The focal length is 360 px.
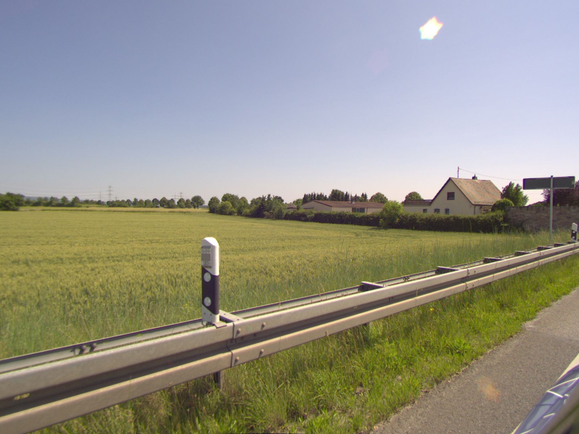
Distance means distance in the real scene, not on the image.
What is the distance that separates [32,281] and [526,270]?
11459 mm

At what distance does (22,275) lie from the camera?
1063cm

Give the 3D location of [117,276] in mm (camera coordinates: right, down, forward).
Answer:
(-4604, 1535, 9347)

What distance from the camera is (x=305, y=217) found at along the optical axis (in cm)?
7133

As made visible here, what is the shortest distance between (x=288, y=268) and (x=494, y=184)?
6420 cm

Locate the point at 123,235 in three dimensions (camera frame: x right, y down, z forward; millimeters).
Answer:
(-13076, 1396, 27635)

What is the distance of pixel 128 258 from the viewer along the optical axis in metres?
15.5

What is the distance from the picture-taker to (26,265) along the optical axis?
42.7 ft

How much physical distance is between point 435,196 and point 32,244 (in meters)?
60.2

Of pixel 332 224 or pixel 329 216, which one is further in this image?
pixel 329 216

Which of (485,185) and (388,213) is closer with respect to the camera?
(388,213)

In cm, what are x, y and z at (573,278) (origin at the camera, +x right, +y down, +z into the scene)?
(649, 136, 864)

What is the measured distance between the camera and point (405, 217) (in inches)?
1951

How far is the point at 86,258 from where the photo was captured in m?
14.9

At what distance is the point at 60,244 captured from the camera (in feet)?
67.0

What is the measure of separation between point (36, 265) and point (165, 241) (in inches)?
458

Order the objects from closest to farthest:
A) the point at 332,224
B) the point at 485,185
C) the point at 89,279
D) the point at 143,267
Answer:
the point at 89,279, the point at 143,267, the point at 332,224, the point at 485,185

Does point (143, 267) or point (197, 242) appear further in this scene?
point (197, 242)

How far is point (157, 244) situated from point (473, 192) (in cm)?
5424

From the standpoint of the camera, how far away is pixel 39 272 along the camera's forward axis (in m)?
9.90

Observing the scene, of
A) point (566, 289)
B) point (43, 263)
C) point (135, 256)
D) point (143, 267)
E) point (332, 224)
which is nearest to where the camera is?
point (566, 289)

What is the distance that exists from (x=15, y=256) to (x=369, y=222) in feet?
159

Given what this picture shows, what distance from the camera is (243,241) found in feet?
83.6
